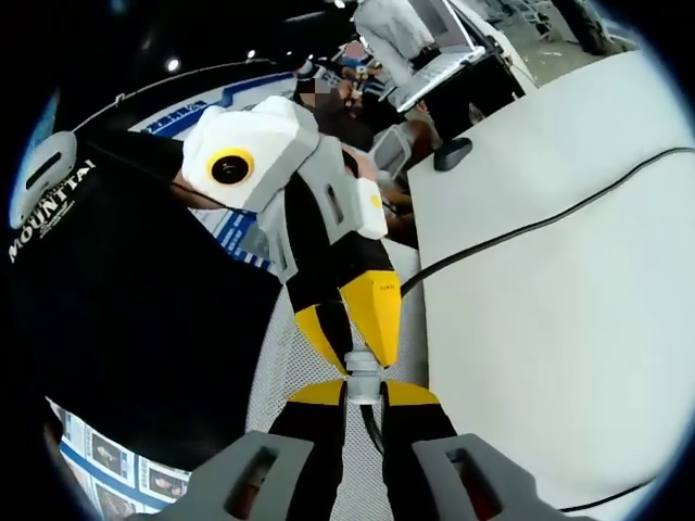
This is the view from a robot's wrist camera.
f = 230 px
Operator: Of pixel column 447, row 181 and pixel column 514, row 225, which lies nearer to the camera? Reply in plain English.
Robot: The closer one is pixel column 514, row 225.
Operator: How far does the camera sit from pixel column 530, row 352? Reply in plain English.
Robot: The camera is 160 millimetres from pixel column 530, row 352.
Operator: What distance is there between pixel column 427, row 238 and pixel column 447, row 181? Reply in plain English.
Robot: Somewhere around 132 millimetres.
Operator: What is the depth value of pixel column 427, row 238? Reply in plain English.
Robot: It's about 361 millimetres away.
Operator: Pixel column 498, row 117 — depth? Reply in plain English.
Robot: Looks like 350 millimetres.
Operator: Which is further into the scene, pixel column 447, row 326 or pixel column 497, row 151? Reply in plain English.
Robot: Pixel column 497, row 151, by depth.
